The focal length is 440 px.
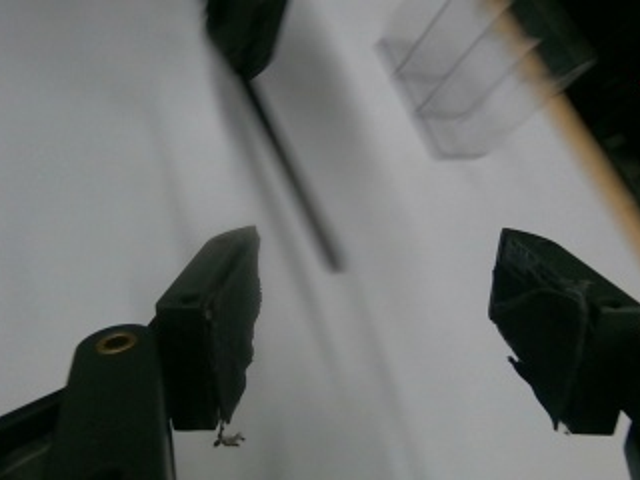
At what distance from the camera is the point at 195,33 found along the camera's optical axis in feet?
0.927

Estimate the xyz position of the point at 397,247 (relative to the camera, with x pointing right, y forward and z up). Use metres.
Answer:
(0.048, 0.270, -0.004)

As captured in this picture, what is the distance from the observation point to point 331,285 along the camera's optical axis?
0.779 feet

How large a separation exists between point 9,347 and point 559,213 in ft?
1.260

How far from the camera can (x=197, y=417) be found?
76 millimetres

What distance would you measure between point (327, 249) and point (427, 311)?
71 mm

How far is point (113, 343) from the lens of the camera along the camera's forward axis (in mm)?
70

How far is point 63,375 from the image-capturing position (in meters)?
0.169

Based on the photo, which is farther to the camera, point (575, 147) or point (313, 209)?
point (575, 147)

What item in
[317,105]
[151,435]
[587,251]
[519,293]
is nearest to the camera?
[151,435]

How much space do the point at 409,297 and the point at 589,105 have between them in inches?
69.00

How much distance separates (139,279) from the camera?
198mm

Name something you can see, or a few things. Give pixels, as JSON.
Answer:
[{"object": "clear compartment box", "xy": [469, 81]}, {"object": "brush", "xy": [297, 189]}]

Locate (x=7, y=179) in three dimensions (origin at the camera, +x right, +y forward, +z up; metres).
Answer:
(-0.138, 0.194, 0.027)

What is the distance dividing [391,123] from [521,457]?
0.233 m

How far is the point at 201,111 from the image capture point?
0.255 m

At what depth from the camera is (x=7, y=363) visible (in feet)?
0.538

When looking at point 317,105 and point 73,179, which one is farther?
point 317,105
